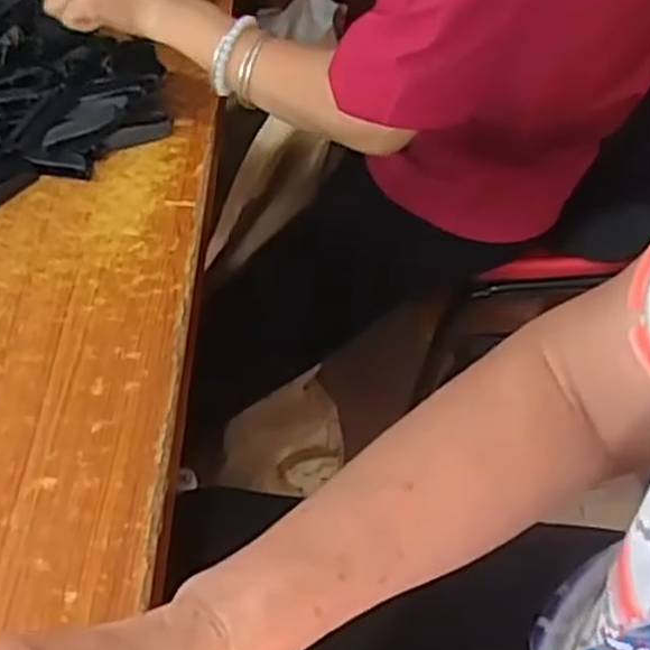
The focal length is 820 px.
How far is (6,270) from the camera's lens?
23.61 inches

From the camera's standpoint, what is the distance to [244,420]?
102.8 centimetres

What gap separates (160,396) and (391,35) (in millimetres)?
294

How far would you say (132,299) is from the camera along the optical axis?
1.902ft

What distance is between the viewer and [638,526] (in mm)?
318

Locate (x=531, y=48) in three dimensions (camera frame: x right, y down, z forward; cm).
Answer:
(15.2, -20.7, 64.0)

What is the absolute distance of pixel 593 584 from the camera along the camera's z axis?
1.610 feet

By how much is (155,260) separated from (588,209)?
1.472 feet

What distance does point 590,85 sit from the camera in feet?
2.454

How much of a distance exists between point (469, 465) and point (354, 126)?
339 mm

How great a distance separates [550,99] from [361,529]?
495mm

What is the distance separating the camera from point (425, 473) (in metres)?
0.358

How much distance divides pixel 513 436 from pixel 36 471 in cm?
28.4

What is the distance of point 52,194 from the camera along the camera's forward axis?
0.660 metres

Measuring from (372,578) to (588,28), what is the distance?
526 mm

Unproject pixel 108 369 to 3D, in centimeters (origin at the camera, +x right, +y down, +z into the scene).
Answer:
(-14.7, 3.0, 53.5)

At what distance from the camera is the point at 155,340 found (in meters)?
0.552

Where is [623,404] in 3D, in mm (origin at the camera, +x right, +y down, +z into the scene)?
(124, 34, 360)
